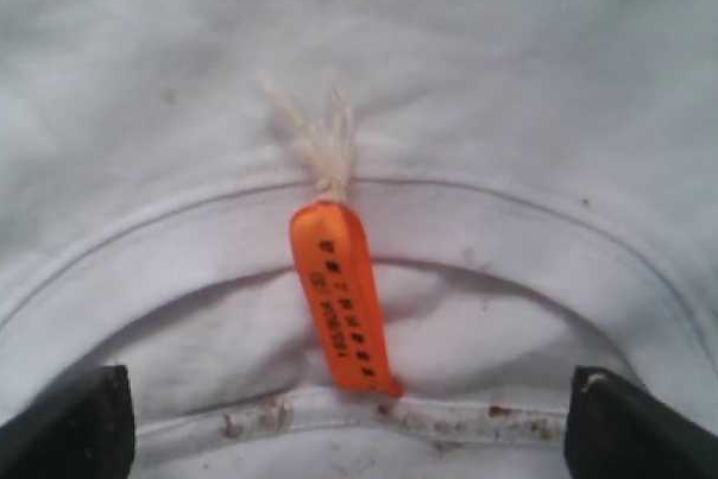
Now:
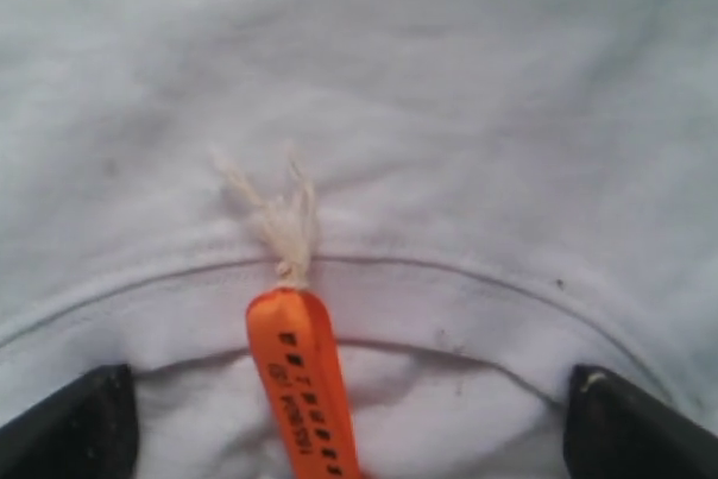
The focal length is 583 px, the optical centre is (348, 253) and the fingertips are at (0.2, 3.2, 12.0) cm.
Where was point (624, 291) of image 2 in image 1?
[649, 210]
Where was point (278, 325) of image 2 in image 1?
[318, 234]
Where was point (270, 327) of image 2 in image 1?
[311, 237]
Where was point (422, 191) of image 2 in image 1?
[452, 115]
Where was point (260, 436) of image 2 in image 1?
[302, 345]
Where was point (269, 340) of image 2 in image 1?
[310, 249]
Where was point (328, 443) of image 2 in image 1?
[362, 347]
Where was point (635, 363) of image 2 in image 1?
[658, 278]
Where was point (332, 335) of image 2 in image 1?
[367, 253]
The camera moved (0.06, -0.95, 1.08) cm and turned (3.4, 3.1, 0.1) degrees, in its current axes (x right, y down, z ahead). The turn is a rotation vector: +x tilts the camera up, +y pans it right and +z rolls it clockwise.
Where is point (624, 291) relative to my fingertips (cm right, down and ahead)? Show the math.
Match in image 1: (649, 210)
Lens distortion: small
With the camera's turn undone = (649, 210) rotated by (-3.4, -3.1, -0.1) degrees = (609, 245)
Disparity in y = 245 - 291 = -46 px
Pixels from centre = 245 - 253 = -8 px
Depth = (focal length * move down - pixels from centre * move ahead) / disparity = (583 * (-0.95) - (-8) * 1.08) / (-46) = (-553.85 - (-8.64)) / (-46) = -545.21 / (-46) = 11.9 cm
Right of the camera = (x - centre x) * depth / focal length = (624 - 348) * 11.9 / 583 = 5.6 cm
Down from the camera = (y - centre y) * depth / focal length = (291 - 253) * 11.9 / 583 = 0.8 cm
Offset = (right, down, depth) - fingertips = (5.6, 0.8, 11.9) - (0.2, 3.2, 12.0) = (5.4, -2.4, -0.1) cm
Between the fingers? no
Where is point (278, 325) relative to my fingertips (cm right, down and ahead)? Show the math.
Match in image 1: (318, 234)
Lens distortion: small
With the camera's turn undone = (318, 234) rotated by (-3.4, -3.1, -0.1) degrees = (286, 269)
Disparity in y = 269 - 325 = -56 px
Pixels from centre = 269 - 253 = 16 px
Depth = (focal length * move down - pixels from centre * move ahead) / disparity = (583 * (-0.95) - 16 * 1.08) / (-56) = (-553.85 - 17.28) / (-56) = -571.13 / (-56) = 10.2 cm
Right of the camera = (x - centre x) * depth / focal length = (278 - 348) * 10.2 / 583 = -1.2 cm
Down from the camera = (y - centre y) * depth / focal length = (325 - 253) * 10.2 / 583 = 1.3 cm
Offset = (right, down, depth) - fingertips = (-1.2, 1.3, 10.2) - (0.2, 3.2, 12.0) = (-1.4, -1.9, -1.8) cm
Between the fingers? no
